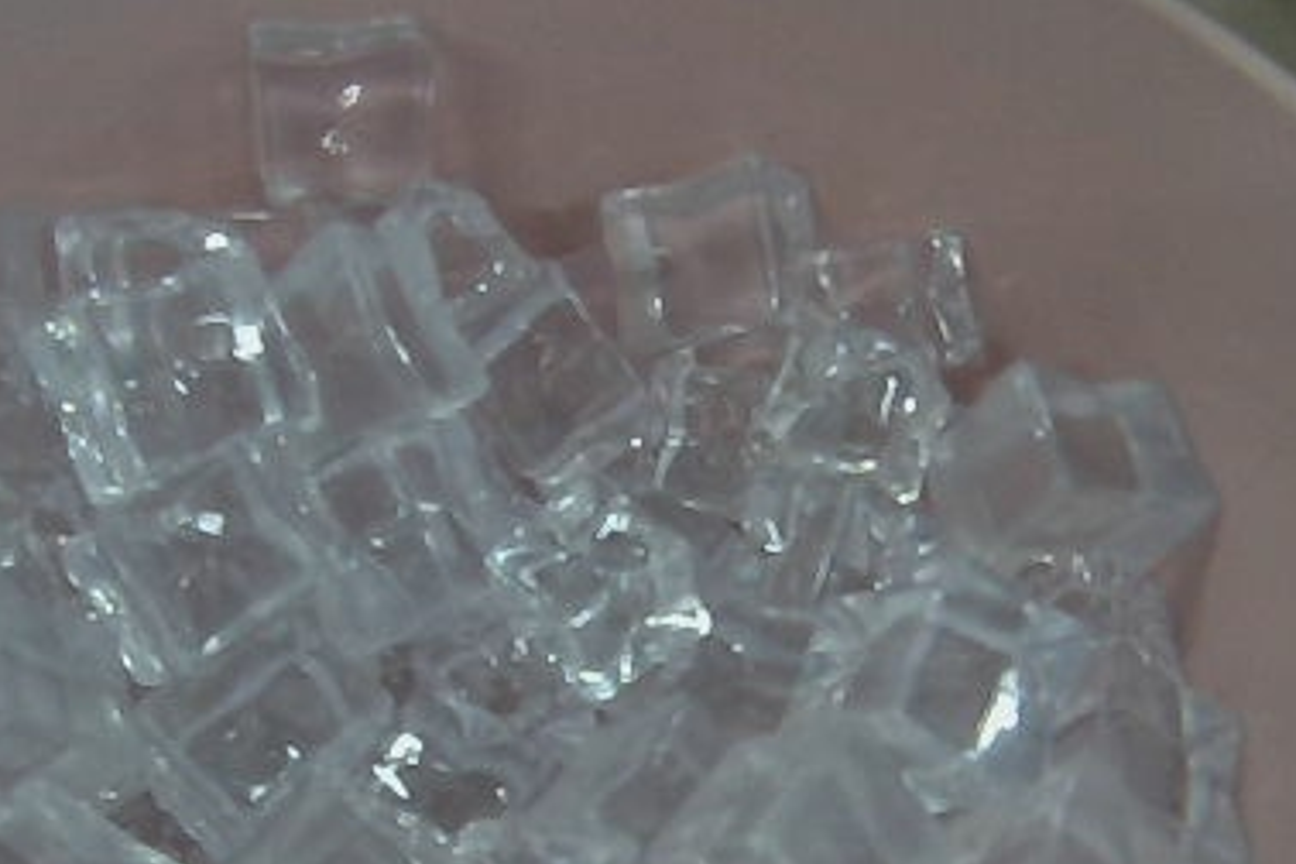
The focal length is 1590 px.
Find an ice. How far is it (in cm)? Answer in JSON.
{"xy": [337, 87], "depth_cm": 22.1}
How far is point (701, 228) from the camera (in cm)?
20.6
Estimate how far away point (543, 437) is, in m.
0.201
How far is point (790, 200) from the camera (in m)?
0.205
